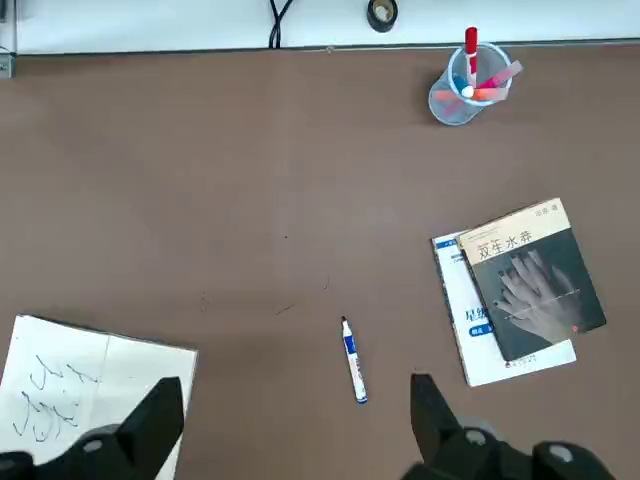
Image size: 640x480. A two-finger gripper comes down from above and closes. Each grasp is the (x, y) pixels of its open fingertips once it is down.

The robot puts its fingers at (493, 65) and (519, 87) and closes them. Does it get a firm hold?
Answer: Yes

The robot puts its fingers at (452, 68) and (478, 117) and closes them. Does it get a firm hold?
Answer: No

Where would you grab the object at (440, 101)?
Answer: [[434, 66], [482, 51]]

